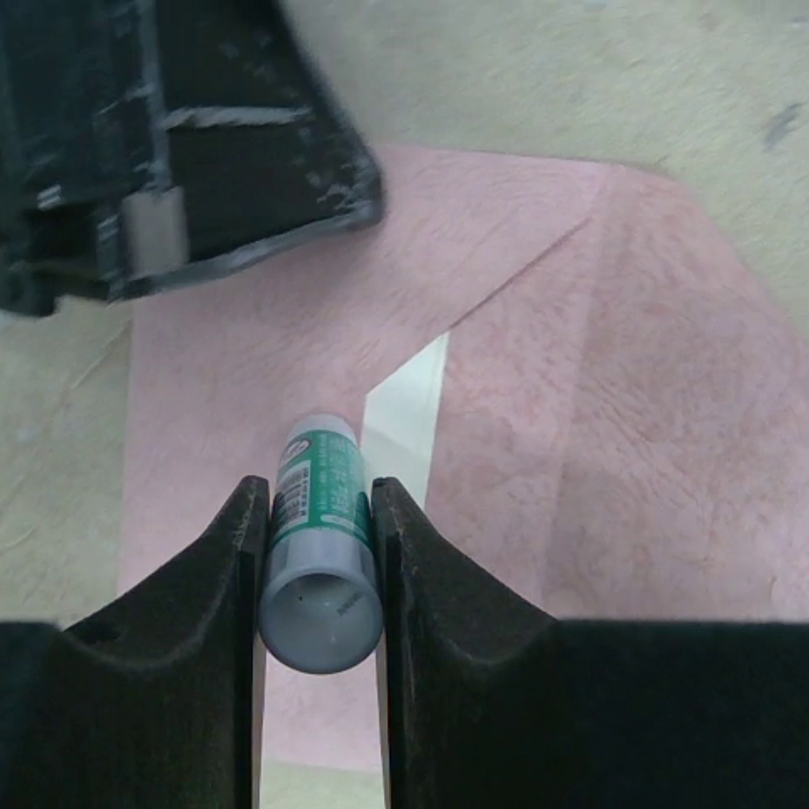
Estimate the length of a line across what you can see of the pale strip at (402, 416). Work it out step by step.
Physical size: about 1.8 cm
Endpoints: (365, 411), (437, 421)
Apparent size = sqrt((437 - 365)^2 + (421 - 411)^2) = 73 px
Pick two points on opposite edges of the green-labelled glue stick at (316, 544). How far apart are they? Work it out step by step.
Physical size: about 1.6 cm
Endpoints: (270, 544), (371, 544)
Apparent size = 371 - 270 = 101 px
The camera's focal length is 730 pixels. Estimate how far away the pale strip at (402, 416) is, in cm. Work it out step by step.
Distance from the camera = focal length * physical size / apparent size = 730 * 1.8 / 73 = 18.0 cm
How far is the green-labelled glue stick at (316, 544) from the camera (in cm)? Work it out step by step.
Distance from the camera = focal length * physical size / apparent size = 730 * 1.6 / 101 = 11.6 cm
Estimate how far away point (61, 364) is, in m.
0.188
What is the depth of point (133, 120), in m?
0.085
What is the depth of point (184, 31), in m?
0.115
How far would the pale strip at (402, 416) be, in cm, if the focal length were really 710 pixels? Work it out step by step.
Distance from the camera = focal length * physical size / apparent size = 710 * 1.8 / 73 = 17.5 cm
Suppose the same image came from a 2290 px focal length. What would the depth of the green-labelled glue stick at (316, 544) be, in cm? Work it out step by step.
Distance from the camera = focal length * physical size / apparent size = 2290 * 1.6 / 101 = 36.3 cm
